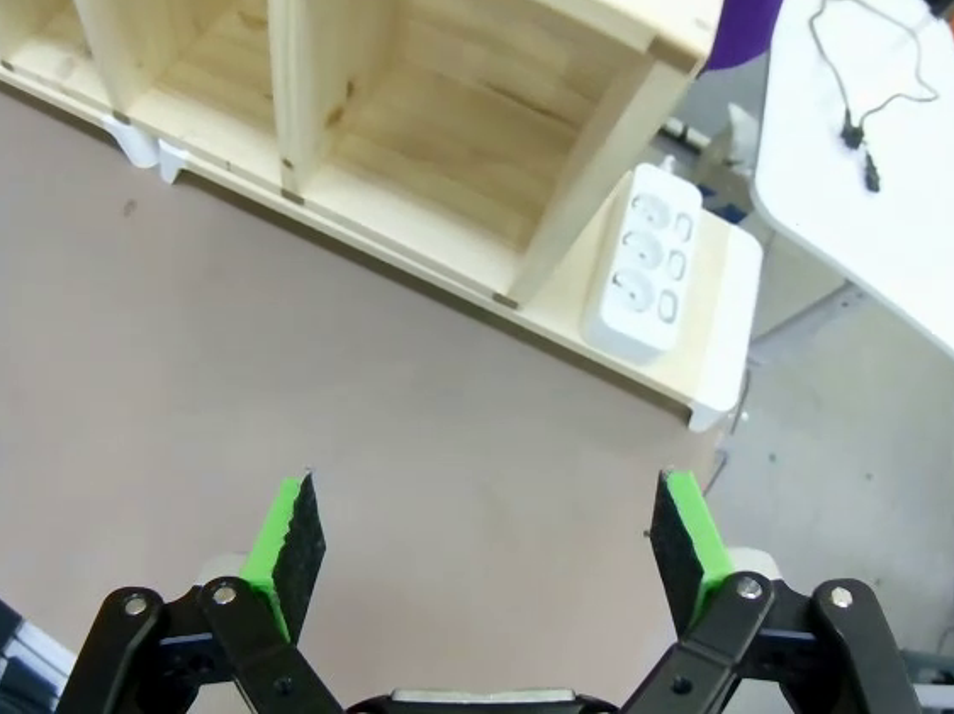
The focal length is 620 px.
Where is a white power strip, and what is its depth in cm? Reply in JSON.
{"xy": [634, 311], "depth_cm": 47.1}
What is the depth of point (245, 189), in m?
0.481
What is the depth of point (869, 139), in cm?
82.1
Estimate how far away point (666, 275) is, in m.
0.491
